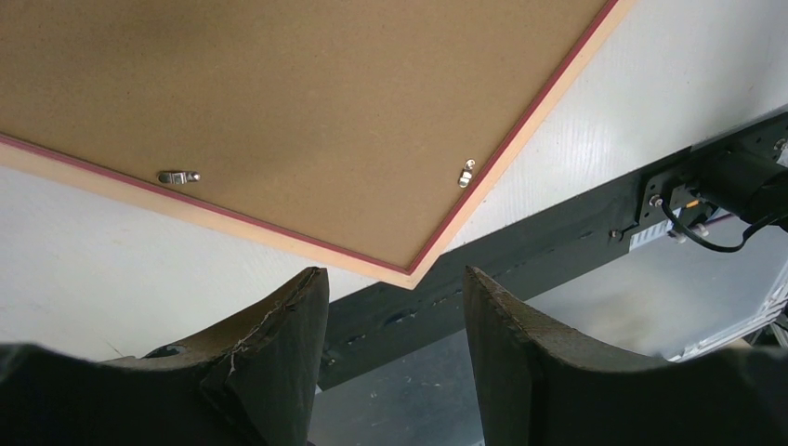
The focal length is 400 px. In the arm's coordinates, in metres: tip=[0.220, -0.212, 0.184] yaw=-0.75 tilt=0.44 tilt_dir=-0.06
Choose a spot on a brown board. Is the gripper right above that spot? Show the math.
Brown board: pixel (326, 104)
Spot straight below the gripper: (311, 127)
Error right in the image ~ 0.013 m
Error up in the image ~ 0.014 m
Image right, in the arm's axes = (cos(yaw), sin(yaw)) = (cos(-0.75), sin(-0.75)) = (0.732, -0.682)
Image up, in the arm's axes = (-sin(yaw), cos(yaw)) = (0.682, 0.732)
Move = error right * image right + error up * image up = 0.013 * (0.732, -0.682) + 0.014 * (0.682, 0.732) = (0.019, 0.001) m
Goal = tip + move = (0.220, -0.212) + (0.019, 0.001) = (0.239, -0.211) m
Distance to move = sqrt(0.019**2 + 0.001**2) = 0.019 m
Lined up (within 0.02 m)? 0.019 < 0.02, so yes
